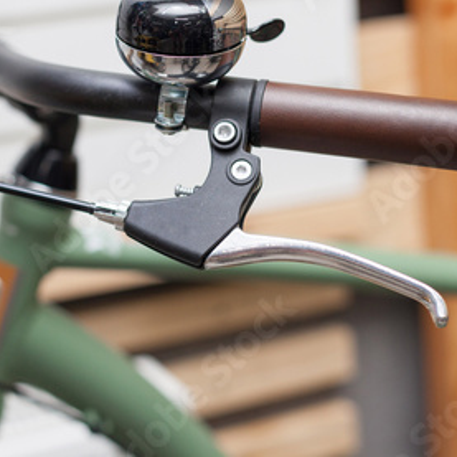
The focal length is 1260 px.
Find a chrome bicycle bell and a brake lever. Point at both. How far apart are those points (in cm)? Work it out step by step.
Chrome bicycle bell: at (183, 37), depth: about 58.4 cm
Brake lever: at (230, 203), depth: about 58.8 cm
Gap in the image plane: about 8.0 cm
Depth gap = 58.8 - 58.4 = 0.4 cm
Distance = sqrt(gap in the image plane^2 + depth gap^2) = sqrt(8.0^2 + 0.4^2) = 8.0 cm
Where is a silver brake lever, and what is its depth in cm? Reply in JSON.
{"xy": [327, 258], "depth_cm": 56.8}
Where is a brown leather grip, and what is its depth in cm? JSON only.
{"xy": [395, 129], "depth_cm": 58.7}
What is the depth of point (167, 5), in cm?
58.5
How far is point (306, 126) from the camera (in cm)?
60.1
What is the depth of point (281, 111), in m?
0.604
